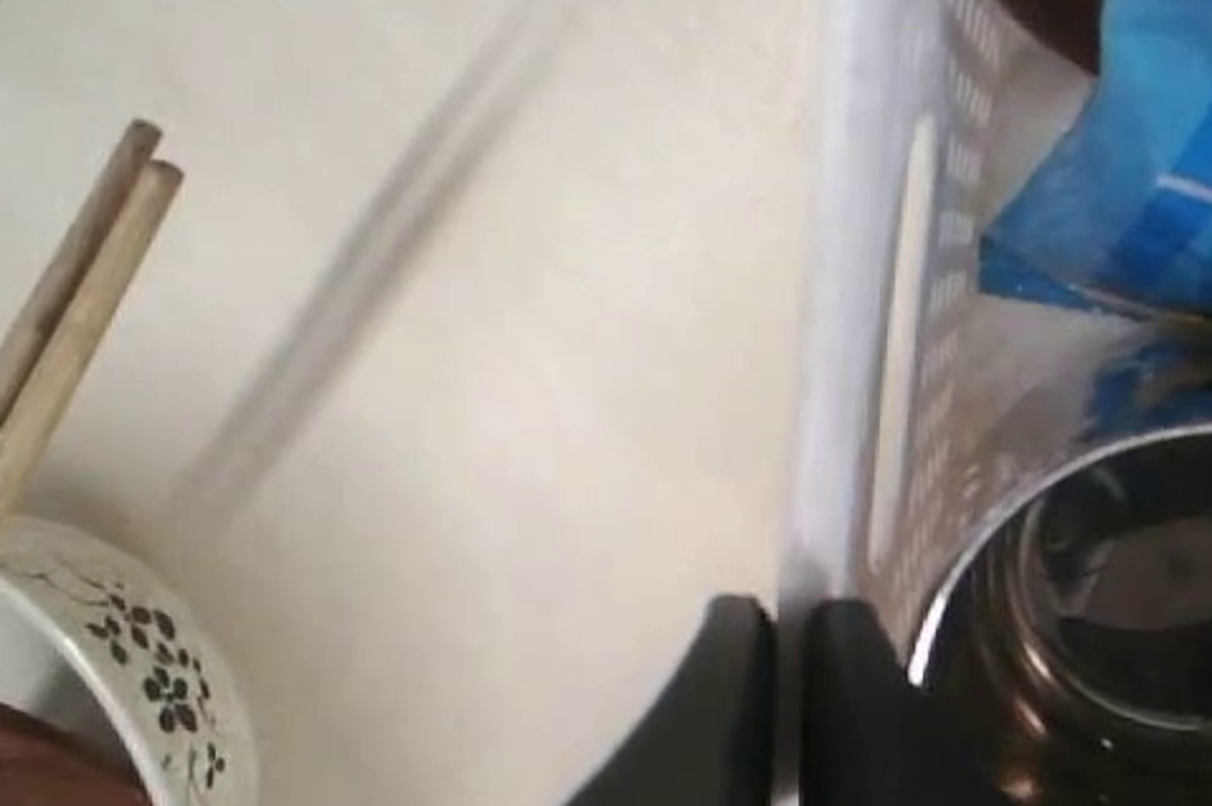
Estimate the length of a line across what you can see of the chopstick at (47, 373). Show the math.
Physical size ≈ 1.2 cm
Edges: (2, 349), (74, 387)
Apparent size = √((74 - 2)² + (387 - 349)²) = 81 px
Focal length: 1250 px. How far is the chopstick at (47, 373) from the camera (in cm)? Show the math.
Distance = focal length · physical size / apparent size = 1250 · 1.2 / 81 = 18.5 cm
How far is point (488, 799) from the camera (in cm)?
25.2
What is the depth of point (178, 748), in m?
0.209
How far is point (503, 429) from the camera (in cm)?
23.3
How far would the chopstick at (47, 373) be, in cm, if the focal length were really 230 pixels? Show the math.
Distance = focal length · physical size / apparent size = 230 · 1.2 / 81 = 3.4 cm
